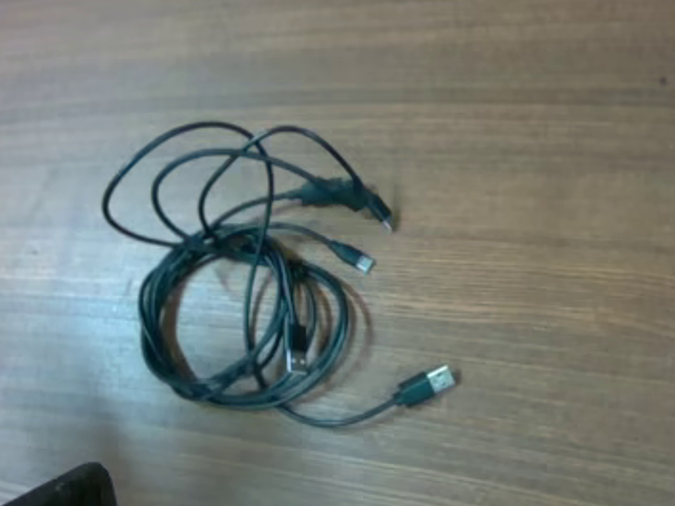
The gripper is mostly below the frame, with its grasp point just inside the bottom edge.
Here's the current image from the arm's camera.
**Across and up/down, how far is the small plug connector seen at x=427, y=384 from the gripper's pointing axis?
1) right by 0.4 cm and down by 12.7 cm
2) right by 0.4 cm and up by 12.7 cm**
1

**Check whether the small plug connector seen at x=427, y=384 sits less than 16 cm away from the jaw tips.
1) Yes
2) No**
2

